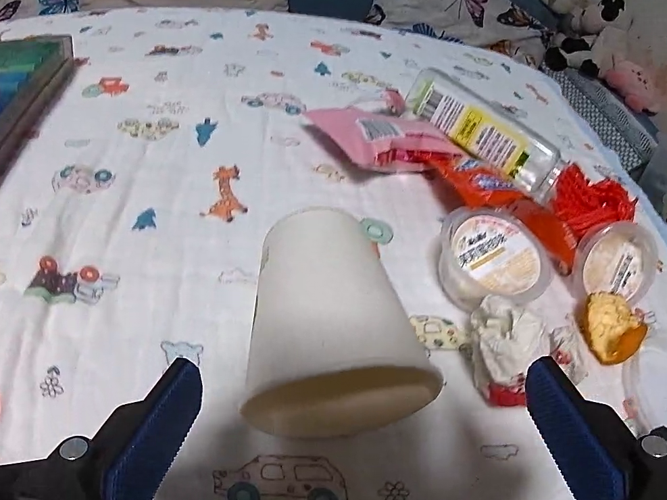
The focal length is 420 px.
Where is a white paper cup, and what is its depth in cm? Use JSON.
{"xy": [335, 321], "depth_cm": 13.6}
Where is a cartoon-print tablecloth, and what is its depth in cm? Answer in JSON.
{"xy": [24, 260], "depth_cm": 17.8}
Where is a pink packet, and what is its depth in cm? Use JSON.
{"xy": [372, 135], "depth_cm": 27.5}
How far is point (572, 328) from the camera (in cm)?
24.3
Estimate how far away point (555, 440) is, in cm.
8.6
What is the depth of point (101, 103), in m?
0.284
